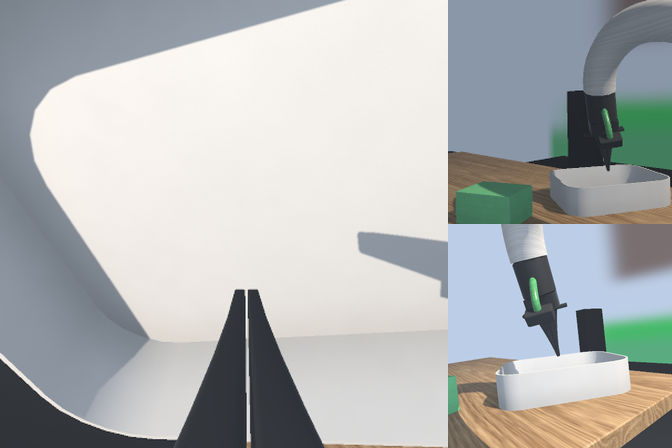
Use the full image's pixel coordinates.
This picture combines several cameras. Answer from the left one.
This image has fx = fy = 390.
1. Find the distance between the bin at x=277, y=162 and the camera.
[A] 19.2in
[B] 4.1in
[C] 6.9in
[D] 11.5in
[C]
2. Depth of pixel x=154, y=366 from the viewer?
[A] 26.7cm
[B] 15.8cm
[A]
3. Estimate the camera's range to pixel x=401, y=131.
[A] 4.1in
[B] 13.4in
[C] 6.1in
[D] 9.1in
[C]
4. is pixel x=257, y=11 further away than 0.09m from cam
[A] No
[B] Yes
[B]
